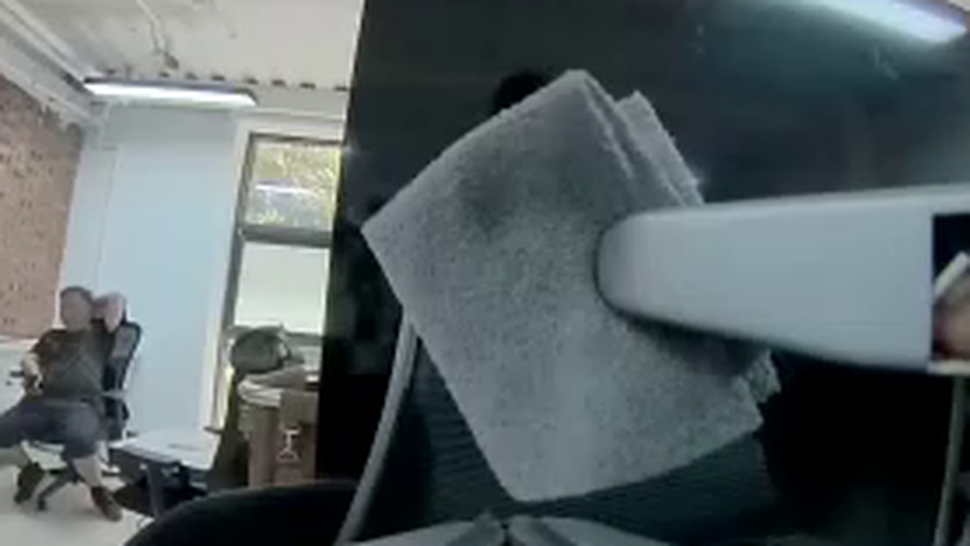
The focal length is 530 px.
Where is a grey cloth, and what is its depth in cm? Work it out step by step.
Position in the image: (572, 397)
Endpoints: (483, 127), (672, 471)
Span in pixels = sqrt((672 - 483)^2 + (471 - 127)^2) = 393 px
Actual span ≈ 10.0 cm
Distance from the camera = focal length * actual span / span in pixels = 530 * 10.0 / 393 = 13.5 cm
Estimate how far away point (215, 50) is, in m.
3.004
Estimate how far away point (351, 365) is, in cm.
42.6
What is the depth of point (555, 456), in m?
0.135
